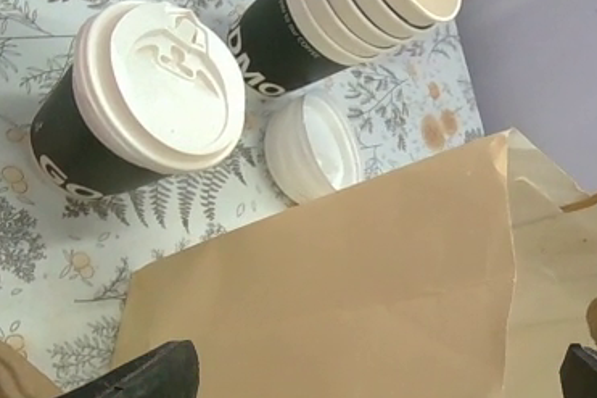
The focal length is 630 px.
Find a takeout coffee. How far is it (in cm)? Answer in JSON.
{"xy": [147, 105], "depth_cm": 29.5}
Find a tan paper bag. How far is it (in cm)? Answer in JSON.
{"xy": [383, 327], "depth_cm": 23.9}
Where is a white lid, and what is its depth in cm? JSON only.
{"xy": [311, 149], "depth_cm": 46.6}
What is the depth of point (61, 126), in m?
0.32
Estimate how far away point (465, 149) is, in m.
0.24
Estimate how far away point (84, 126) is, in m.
0.30
